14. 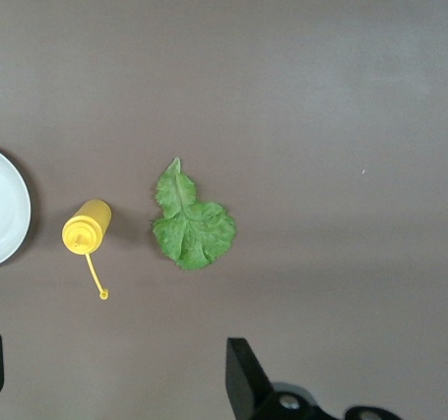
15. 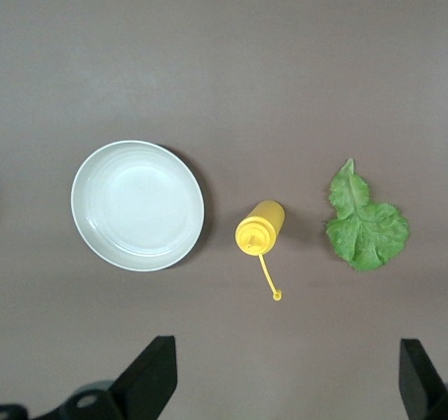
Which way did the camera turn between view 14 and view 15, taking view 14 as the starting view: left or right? Left
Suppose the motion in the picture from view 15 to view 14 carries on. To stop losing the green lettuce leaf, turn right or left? Left
